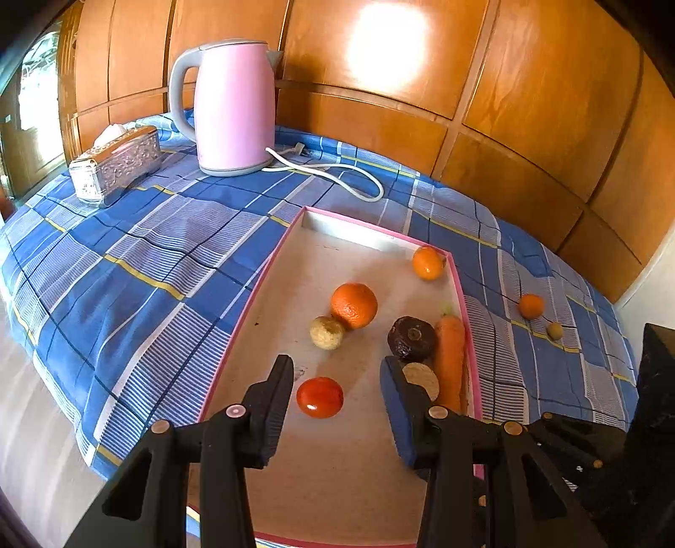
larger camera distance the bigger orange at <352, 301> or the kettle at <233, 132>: The kettle
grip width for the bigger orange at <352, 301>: 3.9 centimeters
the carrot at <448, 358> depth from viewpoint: 19.7 centimeters
